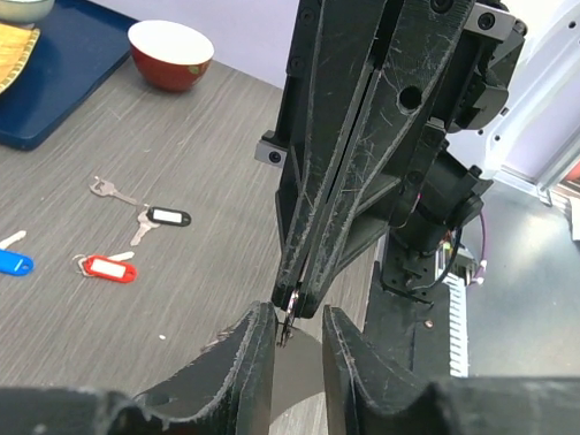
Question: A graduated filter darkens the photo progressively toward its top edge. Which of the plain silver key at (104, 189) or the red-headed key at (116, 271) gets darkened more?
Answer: the plain silver key

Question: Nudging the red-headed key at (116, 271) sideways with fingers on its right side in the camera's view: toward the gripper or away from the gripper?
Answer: away from the gripper

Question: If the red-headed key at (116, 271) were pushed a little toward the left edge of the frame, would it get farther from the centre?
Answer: yes

